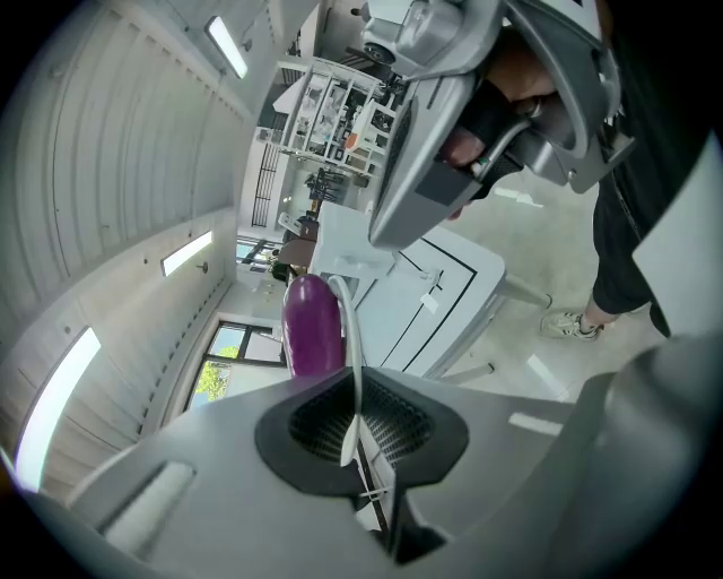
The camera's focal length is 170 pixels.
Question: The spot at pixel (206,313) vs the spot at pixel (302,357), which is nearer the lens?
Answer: spot at pixel (302,357)

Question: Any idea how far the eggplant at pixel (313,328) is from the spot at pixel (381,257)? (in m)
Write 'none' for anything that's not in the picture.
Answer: 0.433

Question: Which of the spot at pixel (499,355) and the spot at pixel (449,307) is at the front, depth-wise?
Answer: spot at pixel (449,307)

